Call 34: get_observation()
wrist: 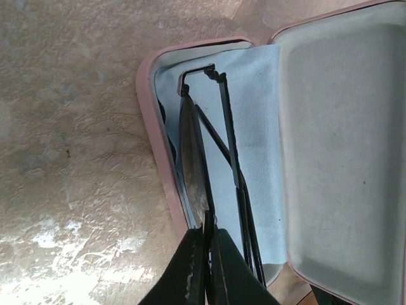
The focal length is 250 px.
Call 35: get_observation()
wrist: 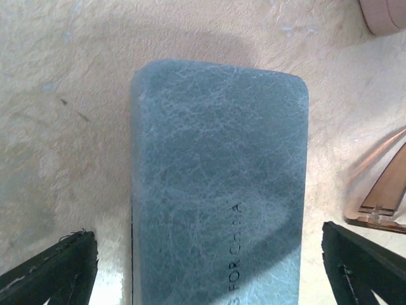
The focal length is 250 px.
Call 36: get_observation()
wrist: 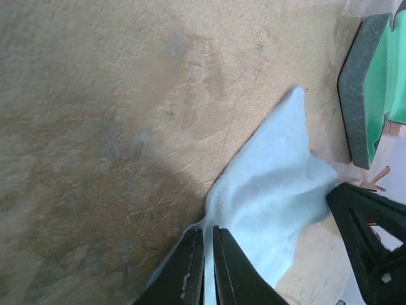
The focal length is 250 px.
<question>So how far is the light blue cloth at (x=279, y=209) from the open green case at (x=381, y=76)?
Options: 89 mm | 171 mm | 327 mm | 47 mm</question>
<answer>171 mm</answer>
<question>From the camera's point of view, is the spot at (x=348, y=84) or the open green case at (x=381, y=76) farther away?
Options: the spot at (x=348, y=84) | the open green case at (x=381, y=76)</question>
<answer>the open green case at (x=381, y=76)</answer>
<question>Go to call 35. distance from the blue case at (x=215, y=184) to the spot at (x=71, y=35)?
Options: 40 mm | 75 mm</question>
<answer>75 mm</answer>
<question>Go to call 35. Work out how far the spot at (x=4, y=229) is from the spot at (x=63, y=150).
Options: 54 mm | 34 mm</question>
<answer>34 mm</answer>
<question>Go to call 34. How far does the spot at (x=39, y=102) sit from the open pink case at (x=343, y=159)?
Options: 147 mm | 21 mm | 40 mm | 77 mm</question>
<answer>147 mm</answer>
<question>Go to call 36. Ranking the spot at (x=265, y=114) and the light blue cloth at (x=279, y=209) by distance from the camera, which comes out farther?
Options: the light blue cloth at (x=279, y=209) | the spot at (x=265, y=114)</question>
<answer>the light blue cloth at (x=279, y=209)</answer>
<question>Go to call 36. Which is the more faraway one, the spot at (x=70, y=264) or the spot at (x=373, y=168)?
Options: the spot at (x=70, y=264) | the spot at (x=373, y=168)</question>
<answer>the spot at (x=373, y=168)</answer>
